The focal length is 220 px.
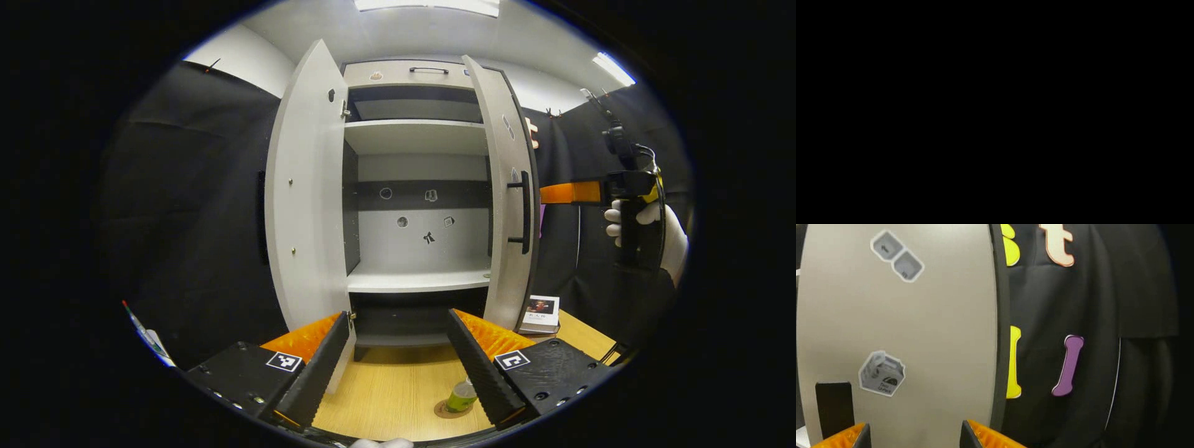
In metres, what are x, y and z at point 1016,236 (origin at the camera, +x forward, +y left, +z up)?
(1.016, -0.171, 0.587)

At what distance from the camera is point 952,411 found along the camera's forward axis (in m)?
0.25

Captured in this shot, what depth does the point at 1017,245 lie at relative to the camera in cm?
101.2

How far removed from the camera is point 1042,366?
0.98 meters

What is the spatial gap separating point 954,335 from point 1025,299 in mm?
790

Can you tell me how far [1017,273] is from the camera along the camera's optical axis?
1.00 metres

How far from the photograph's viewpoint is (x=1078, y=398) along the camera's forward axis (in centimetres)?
98.4

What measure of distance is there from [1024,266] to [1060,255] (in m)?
0.24

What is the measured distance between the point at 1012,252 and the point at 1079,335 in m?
0.55

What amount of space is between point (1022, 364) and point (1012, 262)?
0.54 metres

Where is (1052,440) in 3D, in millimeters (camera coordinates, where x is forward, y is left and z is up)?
(968, -367, -584)

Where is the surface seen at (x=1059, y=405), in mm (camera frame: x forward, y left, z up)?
(978, -354, -362)

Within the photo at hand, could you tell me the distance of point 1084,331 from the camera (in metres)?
1.00

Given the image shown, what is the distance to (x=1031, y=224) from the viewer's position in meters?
1.03

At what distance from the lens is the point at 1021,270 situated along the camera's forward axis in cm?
100.2

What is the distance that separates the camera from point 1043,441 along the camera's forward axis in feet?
3.17

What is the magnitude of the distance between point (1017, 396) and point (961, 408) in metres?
0.75
